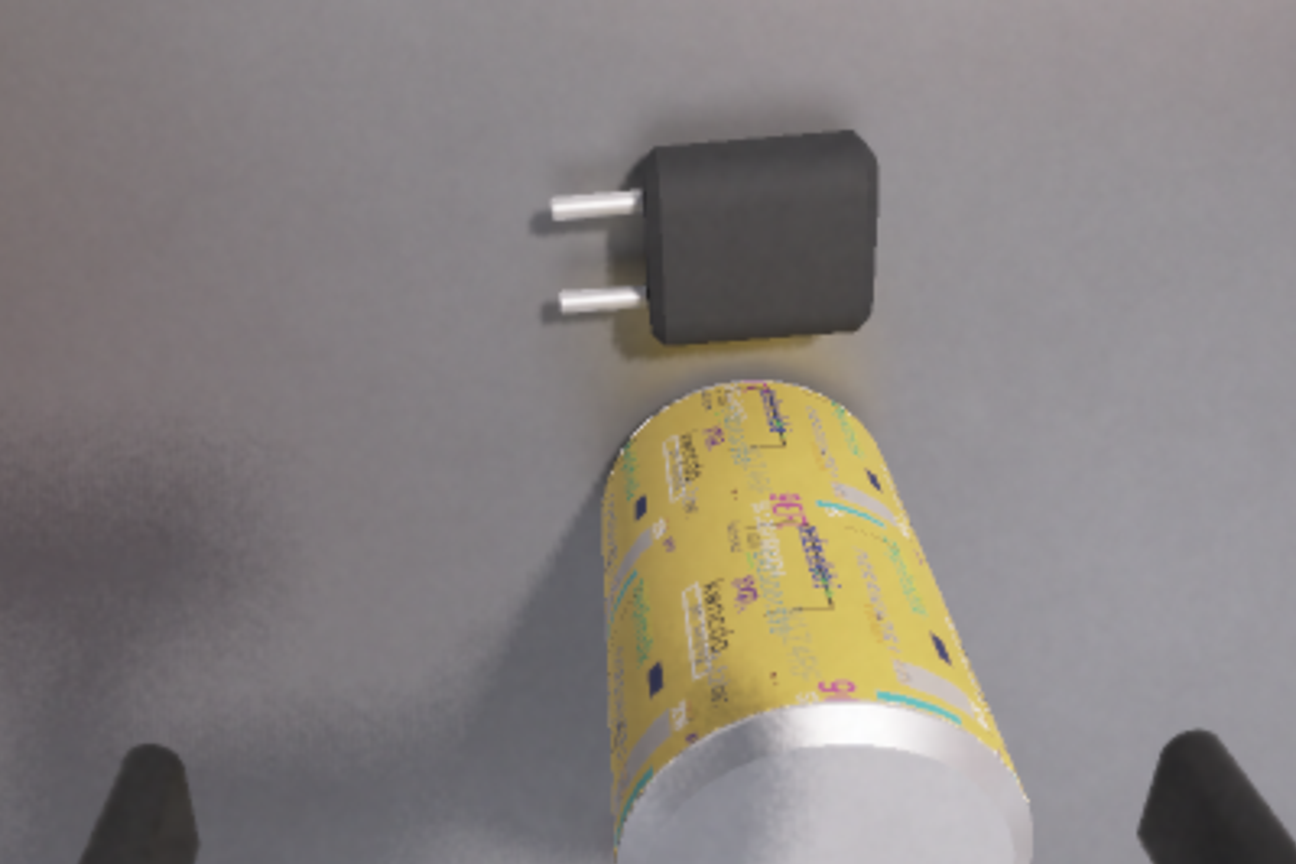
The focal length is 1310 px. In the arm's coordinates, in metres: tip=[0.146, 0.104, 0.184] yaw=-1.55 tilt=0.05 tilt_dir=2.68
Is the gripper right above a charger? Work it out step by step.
Charger: pixel (748, 238)
Going straight down, the gripper lands at: (612, 161)
Gap right in the image ≈ 0.025 m
Gap up in the image ≈ -0.009 m
Image right, in the arm's axes = (cos(yaw), sin(yaw)) = (cos(-1.55), sin(-1.55)) = (0.021, -1.000)
Image up, in the arm's axes = (-sin(yaw), cos(yaw)) = (1.000, 0.021)
Move = gap right × image right + gap up × image up = 0.025 × (0.021, -1.000) + (-0.009) × (1.000, 0.021) = (-0.008, -0.025) m
New position = tip + move = (0.146, 0.104) + (-0.008, -0.025) = (0.138, 0.079) m
Distance to move = √((-0.008)² + (-0.025)²) = 0.026 m
Lined up (within 0.02 m)? 0.026 ≥ 0.02, so no
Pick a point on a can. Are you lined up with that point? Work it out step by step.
Can: pixel (794, 712)
Going straight down, the gripper lands at: (612, 161)
Gap right in the image ≈ 0.024 m
Gap up in the image ≈ -0.048 m
Image right, in the arm's axes = (cos(yaw), sin(yaw)) = (cos(-1.55), sin(-1.55)) = (0.021, -1.000)
Image up, in the arm's axes = (-sin(yaw), cos(yaw)) = (1.000, 0.021)
Move = gap right × image right + gap up × image up = 0.024 × (0.021, -1.000) + (-0.048) × (1.000, 0.021) = (-0.047, -0.025) m
New position = tip + move = (0.146, 0.104) + (-0.047, -0.025) = (0.099, 0.079) m
Distance to move = √((-0.047)² + (-0.025)²) = 0.053 m
Lined up (within 0.02 m)? 0.053 ≥ 0.02, so no
